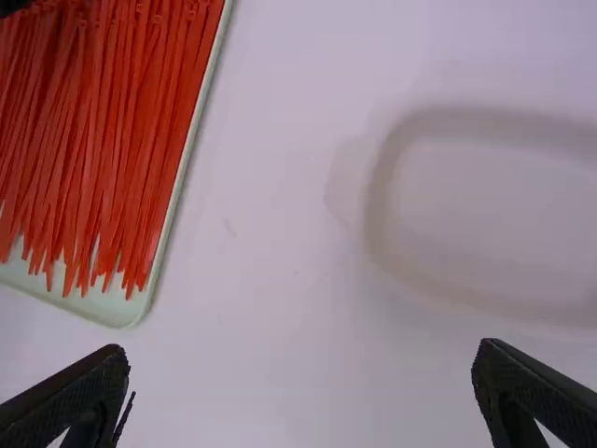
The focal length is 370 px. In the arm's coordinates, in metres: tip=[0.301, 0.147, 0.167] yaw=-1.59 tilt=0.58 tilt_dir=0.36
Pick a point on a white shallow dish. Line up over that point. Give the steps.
White shallow dish: pixel (110, 310)
Spot straight below the gripper: (364, 293)
Error right in the image ≈ -0.236 m
Error up in the image ≈ -0.020 m
Image right, in the arm's axes = (cos(yaw), sin(yaw)) = (cos(-1.59), sin(-1.59)) = (-0.019, -1.000)
Image up, in the arm's axes = (-sin(yaw), cos(yaw)) = (1.000, -0.019)
Move = error right * image right + error up * image up = -0.236 * (-0.019, -1.000) + (-0.020) * (1.000, -0.019) = (-0.016, 0.236) m
Target = tip + move = (0.301, 0.147) + (-0.016, 0.236) = (0.285, 0.383) m
Distance to move = sqrt((-0.016)^2 + 0.236^2) = 0.237 m
Already lined up (within 0.02 m)? 0.237 >= 0.02, so no
